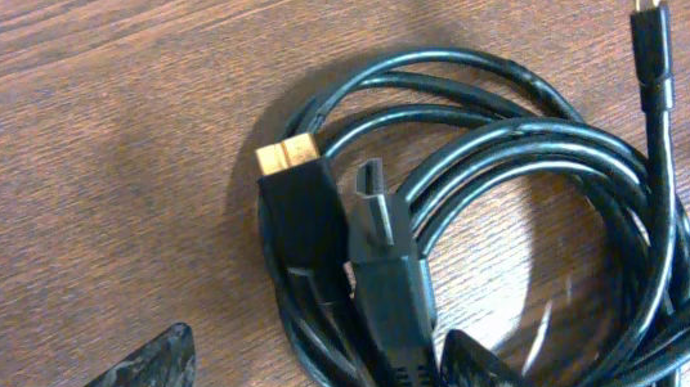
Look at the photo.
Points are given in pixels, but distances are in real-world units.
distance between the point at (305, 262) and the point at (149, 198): 0.064 m
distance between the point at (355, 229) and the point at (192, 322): 0.070 m
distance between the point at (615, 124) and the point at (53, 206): 0.198 m
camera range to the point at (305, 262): 0.089 m
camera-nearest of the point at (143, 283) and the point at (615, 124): the point at (143, 283)
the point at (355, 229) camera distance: 0.080 m
